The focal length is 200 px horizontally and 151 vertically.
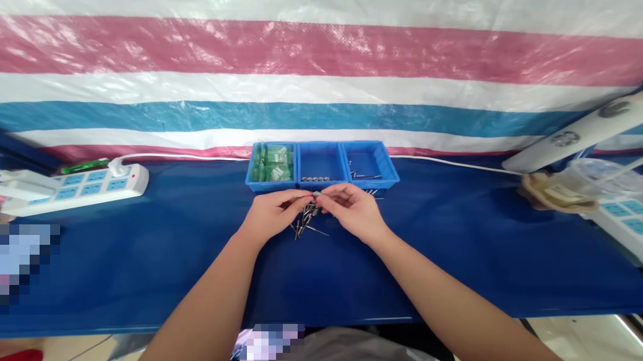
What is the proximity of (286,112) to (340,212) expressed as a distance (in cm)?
26.2

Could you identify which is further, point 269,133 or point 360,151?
point 360,151

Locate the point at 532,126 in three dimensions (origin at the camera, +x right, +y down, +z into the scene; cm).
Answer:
(42.1, -14.5, 42.8)

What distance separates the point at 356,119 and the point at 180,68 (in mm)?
307

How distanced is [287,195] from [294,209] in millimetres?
33

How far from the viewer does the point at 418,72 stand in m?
0.32

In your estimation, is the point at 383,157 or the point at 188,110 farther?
the point at 383,157

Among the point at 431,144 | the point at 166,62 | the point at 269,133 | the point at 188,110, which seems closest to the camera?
the point at 166,62

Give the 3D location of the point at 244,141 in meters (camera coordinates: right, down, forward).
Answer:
(-0.173, -0.116, 0.424)

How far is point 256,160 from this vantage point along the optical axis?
393mm

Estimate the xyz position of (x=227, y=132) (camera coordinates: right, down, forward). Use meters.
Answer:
(-0.196, -0.131, 0.394)

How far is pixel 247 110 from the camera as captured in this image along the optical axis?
0.35 m

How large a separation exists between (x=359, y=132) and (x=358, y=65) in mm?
165

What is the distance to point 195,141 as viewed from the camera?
0.40m

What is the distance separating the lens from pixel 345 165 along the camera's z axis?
39.9 centimetres

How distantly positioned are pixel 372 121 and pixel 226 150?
33.9 centimetres

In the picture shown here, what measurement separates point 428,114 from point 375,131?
10.2 centimetres

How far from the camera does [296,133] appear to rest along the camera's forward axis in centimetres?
42.2

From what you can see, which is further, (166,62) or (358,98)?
(358,98)

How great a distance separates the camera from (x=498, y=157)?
526 mm

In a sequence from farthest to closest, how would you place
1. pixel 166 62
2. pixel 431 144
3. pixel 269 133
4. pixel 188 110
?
pixel 431 144
pixel 269 133
pixel 188 110
pixel 166 62

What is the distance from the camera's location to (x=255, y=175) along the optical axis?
384 mm

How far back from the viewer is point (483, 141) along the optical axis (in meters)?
0.45
